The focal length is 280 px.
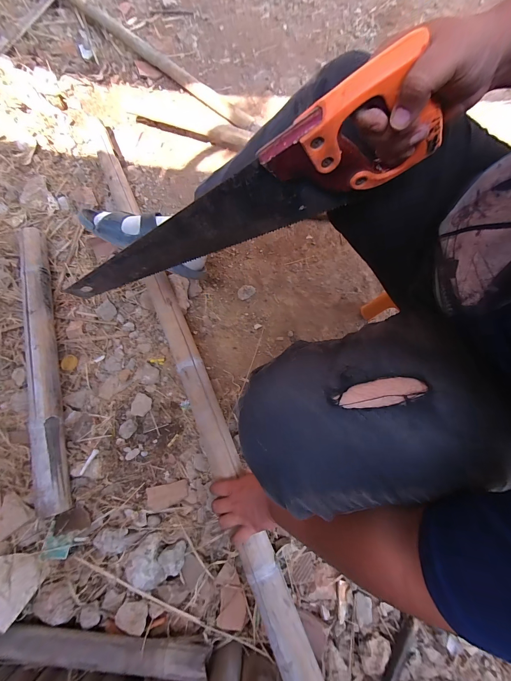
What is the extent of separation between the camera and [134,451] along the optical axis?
0.671 meters

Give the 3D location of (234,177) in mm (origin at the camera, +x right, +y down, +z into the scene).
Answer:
(-22, -171, 289)

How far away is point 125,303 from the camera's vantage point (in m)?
0.750

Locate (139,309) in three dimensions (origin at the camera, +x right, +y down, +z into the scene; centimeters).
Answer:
(-31.9, -8.4, 75.5)

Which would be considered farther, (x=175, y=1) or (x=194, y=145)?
(x=175, y=1)

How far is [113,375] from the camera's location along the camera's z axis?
27.93 inches

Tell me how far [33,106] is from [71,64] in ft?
0.864

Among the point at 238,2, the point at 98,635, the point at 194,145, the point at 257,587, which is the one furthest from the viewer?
the point at 238,2

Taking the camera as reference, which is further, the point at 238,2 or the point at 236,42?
the point at 238,2

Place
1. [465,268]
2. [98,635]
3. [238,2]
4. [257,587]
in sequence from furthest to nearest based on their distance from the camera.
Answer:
[238,2], [98,635], [257,587], [465,268]

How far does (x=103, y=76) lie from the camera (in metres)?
1.043

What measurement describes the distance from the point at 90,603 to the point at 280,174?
2.739 ft

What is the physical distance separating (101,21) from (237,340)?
1408 millimetres

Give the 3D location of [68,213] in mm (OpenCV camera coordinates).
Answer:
(-562, -381, 825)

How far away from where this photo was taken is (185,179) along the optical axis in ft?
2.894

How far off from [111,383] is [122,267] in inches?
16.09

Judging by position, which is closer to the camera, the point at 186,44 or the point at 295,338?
the point at 295,338

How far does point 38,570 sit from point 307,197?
841 mm

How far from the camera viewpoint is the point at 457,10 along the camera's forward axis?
3.567ft

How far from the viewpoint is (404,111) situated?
0.223 metres

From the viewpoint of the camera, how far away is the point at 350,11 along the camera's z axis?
106.7 centimetres

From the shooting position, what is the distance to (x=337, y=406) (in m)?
0.212

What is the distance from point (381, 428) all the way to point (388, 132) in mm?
256
